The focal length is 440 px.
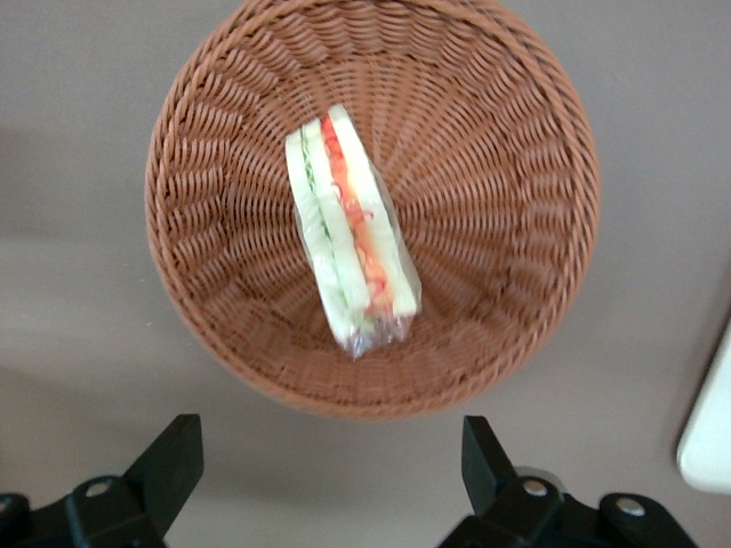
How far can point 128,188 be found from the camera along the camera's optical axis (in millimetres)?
334

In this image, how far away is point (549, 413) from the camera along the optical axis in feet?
1.29

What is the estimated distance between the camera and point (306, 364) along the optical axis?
13.55 inches

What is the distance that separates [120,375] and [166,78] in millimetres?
248

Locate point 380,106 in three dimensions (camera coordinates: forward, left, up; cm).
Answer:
(30.6, -0.8, 12.0)

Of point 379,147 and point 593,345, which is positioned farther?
point 593,345

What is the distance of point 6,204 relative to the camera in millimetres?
338

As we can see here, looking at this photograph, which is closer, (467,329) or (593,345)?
(467,329)

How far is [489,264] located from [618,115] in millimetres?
140

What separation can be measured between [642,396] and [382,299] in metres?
0.30

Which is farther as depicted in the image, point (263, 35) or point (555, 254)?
point (555, 254)

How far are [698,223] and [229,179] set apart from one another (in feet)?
1.18

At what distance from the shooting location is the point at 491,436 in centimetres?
13.1

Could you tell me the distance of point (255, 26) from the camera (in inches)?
10.04

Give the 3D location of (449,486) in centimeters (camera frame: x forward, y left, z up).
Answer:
(41.9, -7.7, -19.6)

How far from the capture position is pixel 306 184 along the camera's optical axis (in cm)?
26.7

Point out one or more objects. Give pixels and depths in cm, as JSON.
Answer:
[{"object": "basket", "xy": [501, 150], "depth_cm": 31.2}, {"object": "tray", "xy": [711, 441], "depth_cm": 39.7}, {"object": "sandwich", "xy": [348, 228], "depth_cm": 24.7}]

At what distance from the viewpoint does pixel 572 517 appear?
0.10 metres
